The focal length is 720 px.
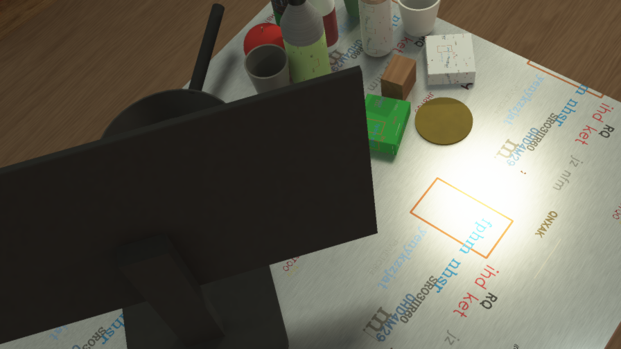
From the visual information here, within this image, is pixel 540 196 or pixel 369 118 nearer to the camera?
pixel 540 196

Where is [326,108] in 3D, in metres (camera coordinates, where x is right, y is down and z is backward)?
(0.015, -0.062, -0.674)

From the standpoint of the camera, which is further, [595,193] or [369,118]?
[369,118]

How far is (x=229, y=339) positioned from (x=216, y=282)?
9.0cm

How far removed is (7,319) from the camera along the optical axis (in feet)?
2.79

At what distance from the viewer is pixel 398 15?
1275 millimetres

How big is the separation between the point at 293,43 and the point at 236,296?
1.278 ft

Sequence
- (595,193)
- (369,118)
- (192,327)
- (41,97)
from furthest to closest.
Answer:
(41,97), (369,118), (595,193), (192,327)

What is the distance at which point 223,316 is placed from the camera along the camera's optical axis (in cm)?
101.1

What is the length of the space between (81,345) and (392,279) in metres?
0.45

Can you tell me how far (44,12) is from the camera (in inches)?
103.16

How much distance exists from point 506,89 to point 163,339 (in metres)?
0.66

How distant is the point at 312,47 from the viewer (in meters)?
1.11

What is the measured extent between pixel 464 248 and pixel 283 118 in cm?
46.3

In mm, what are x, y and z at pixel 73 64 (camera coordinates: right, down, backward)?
(-810, -378, -2468)

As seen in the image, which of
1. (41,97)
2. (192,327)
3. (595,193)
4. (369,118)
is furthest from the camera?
(41,97)

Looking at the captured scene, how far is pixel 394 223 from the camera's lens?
3.492 ft

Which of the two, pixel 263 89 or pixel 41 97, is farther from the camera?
pixel 41 97

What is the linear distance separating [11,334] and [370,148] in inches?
22.61

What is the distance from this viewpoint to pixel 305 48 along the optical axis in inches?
43.60

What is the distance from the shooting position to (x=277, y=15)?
126.5 centimetres

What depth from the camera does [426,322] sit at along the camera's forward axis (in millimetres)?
981

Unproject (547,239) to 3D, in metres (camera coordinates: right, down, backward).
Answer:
(0.336, 0.093, -1.021)
